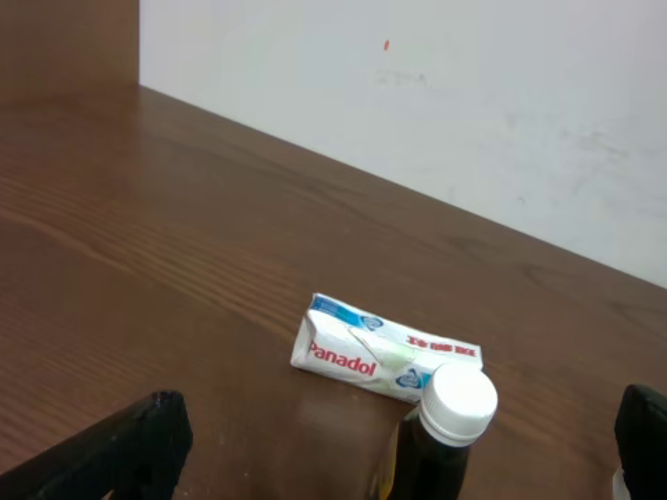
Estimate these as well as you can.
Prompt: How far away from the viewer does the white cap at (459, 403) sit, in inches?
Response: 7.2 in

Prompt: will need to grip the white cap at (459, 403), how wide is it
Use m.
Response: 0.029 m

